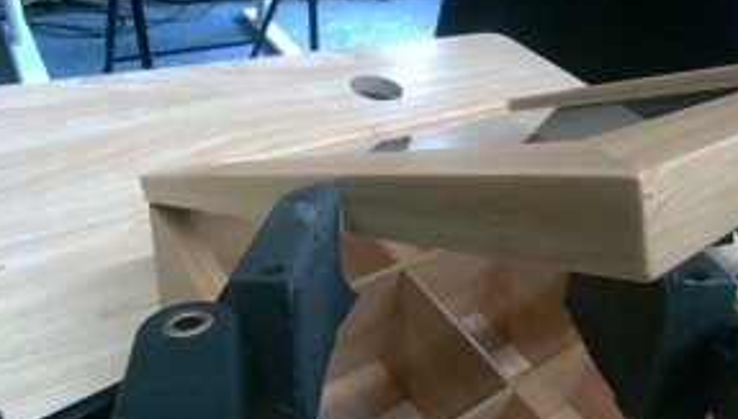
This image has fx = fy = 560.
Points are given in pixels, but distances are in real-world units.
distance from the spot at pixel column 613, row 320 to the spot at pixel column 81, row 42? 76.7 inches
Is the spot at pixel column 50, row 268 set back farther from the camera than the spot at pixel column 613, row 320? yep
By what amount is the spot at pixel column 428, row 24 deeper than the spot at pixel column 81, row 42? 21.7 inches
Which one is deeper in the image, the spot at pixel column 117, row 258 or the spot at pixel column 446, row 8? the spot at pixel column 446, row 8
At what distance from the camera does the spot at pixel column 641, row 273 appear? 2.9 inches
